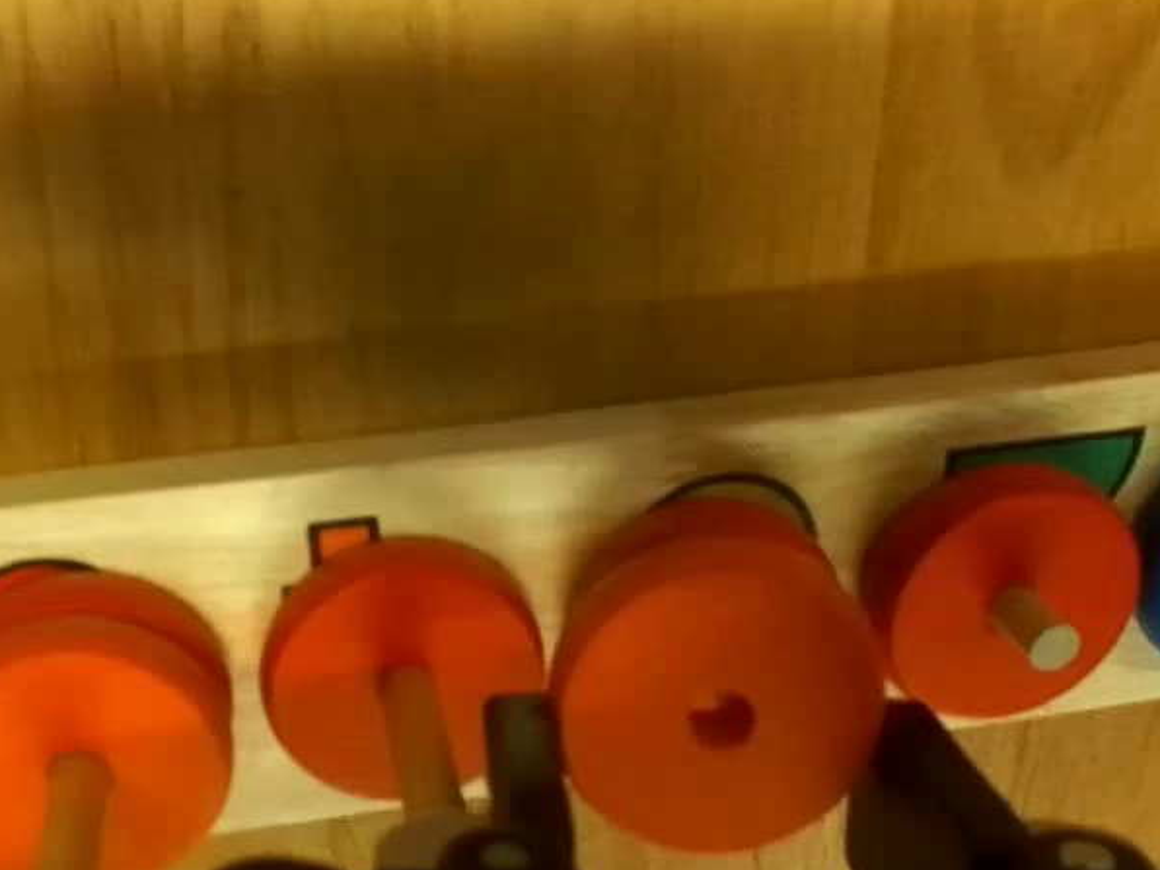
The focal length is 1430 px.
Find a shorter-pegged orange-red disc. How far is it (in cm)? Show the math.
Pixel: (409, 602)
Endpoints: (265, 702), (536, 628)
Span in pixels = sqrt((536 - 265)^2 + (702 - 628)^2) = 281 px
Real span ≈ 3.5 cm
Depth = focal length * real span / span in pixels = 1430 * 3.5 / 281 = 17.8 cm
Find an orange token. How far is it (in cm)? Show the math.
Pixel: (721, 660)
Endpoints: (680, 500), (750, 847)
Span in pixels = sqrt((750 - 680)^2 + (847 - 500)^2) = 354 px
Real span ≈ 4.2 cm
Depth = focal length * real span / span in pixels = 1430 * 4.2 / 354 = 17.0 cm
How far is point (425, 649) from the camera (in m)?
0.178
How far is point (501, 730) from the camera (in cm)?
15.5
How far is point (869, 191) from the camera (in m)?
0.182
